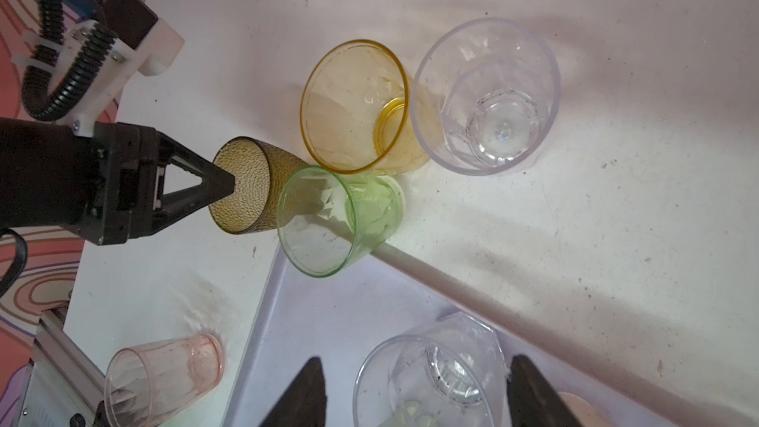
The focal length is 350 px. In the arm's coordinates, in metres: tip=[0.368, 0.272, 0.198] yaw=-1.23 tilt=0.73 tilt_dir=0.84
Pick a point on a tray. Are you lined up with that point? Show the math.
Tray: pixel (332, 317)
Going straight down, the gripper lands at: (512, 289)
Error right in the image: about -0.162 m
Error up in the image: about -0.033 m
Image right, in the arm's axes = (cos(yaw), sin(yaw)) = (cos(-1.23), sin(-1.23)) = (0.334, -0.942)
Image up, in the arm's axes = (-sin(yaw), cos(yaw)) = (0.942, 0.334)
Move = error right * image right + error up * image up = -0.162 * (0.334, -0.942) + (-0.033) * (0.942, 0.334) = (-0.085, 0.142) m
Target = tip + move = (0.368, 0.272) + (-0.085, 0.142) = (0.283, 0.414) m
Length of the move = sqrt((-0.085)^2 + 0.142^2) = 0.165 m
Lined up (within 0.02 m)? 0.165 >= 0.02, so no
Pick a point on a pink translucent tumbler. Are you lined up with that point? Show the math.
Pink translucent tumbler: pixel (159, 375)
Going straight down, the gripper lands at: (512, 289)
Error right in the image: about -0.311 m
Error up in the image: about -0.083 m
Image right, in the arm's axes = (cos(yaw), sin(yaw)) = (cos(-1.23), sin(-1.23)) = (0.334, -0.942)
Image up, in the arm's axes = (-sin(yaw), cos(yaw)) = (0.942, 0.334)
Move = error right * image right + error up * image up = -0.311 * (0.334, -0.942) + (-0.083) * (0.942, 0.334) = (-0.182, 0.265) m
Target = tip + move = (0.368, 0.272) + (-0.182, 0.265) = (0.186, 0.537) m
Length of the move = sqrt((-0.182)^2 + 0.265^2) = 0.321 m
Lined up (within 0.02 m)? 0.321 >= 0.02, so no
